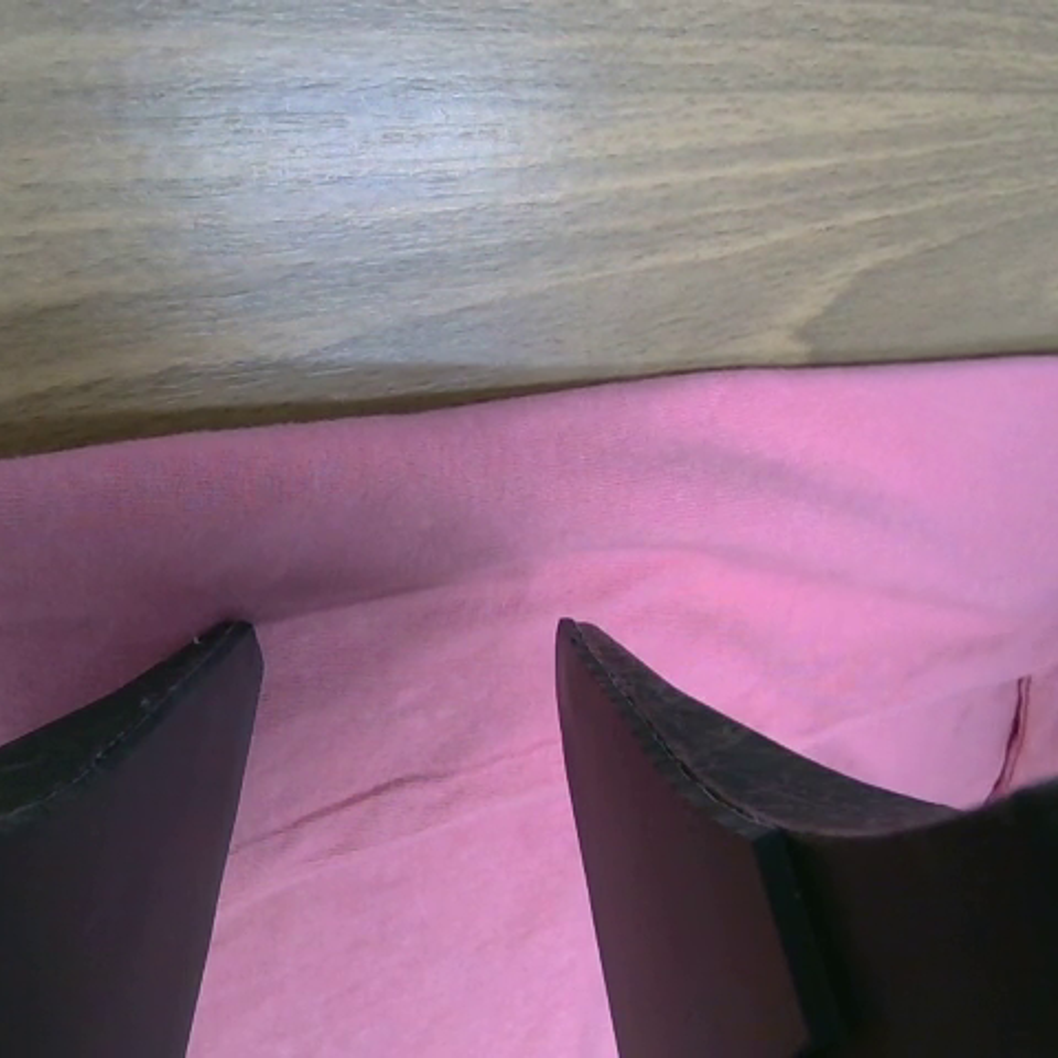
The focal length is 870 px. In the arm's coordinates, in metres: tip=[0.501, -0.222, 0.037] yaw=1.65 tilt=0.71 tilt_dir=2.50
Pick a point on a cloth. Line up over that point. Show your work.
Cloth: at (876, 560)
Spot straight below the gripper: (361, 597)
Offset right in the picture ≈ 0.155 m
Offset up in the picture ≈ -0.025 m, ignoring height (the point only appears above the landing spot because of the viewpoint)
Picture right, in the arm's axes = (cos(yaw), sin(yaw)) = (cos(1.65), sin(1.65)) = (-0.079, 0.997)
Picture up, in the arm's axes = (-sin(yaw), cos(yaw)) = (-0.997, -0.079)
Move = offset right × picture right + offset up × picture up = 0.155 × (-0.079, 0.997) + (-0.025) × (-0.997, -0.079) = (0.013, 0.157) m
Target = tip + move = (0.501, -0.222) + (0.013, 0.157) = (0.514, -0.065) m
Distance to move = √(0.013² + 0.157²) = 0.158 m
Already lined up (within 0.02 m)? 0.158 ≥ 0.02, so no
